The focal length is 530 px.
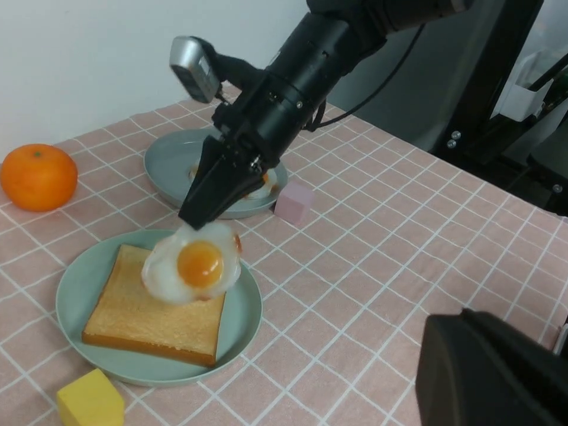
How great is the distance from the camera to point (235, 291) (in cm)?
54.5

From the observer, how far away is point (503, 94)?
3.907 ft

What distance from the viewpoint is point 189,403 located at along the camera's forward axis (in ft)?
1.430

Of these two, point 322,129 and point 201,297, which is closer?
point 201,297

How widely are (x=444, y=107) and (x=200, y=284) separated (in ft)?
3.953

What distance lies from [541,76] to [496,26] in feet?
0.579

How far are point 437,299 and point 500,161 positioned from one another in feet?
2.120

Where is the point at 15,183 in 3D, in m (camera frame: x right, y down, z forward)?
(-0.275, -0.031, 0.535)

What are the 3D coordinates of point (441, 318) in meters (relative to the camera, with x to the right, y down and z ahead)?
(0.032, 0.022, 0.112)

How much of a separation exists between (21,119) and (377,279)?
0.462 meters

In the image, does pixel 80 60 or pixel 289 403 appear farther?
pixel 80 60

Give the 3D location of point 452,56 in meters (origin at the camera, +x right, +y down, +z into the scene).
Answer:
(0.442, -0.411, 1.444)

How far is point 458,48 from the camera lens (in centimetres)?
142.5

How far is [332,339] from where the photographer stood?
1.773 feet

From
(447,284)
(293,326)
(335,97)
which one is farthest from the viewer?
(335,97)

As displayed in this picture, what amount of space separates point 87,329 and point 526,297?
0.531 metres

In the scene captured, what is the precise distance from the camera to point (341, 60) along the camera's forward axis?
0.449 metres

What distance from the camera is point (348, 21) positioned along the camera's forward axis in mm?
445

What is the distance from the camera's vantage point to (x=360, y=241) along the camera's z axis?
69.4 cm

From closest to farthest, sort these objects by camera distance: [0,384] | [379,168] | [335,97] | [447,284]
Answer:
[0,384]
[447,284]
[379,168]
[335,97]

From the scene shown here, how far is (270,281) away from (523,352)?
0.492 metres

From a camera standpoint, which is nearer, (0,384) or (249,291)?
(0,384)

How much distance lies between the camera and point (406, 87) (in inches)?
61.10
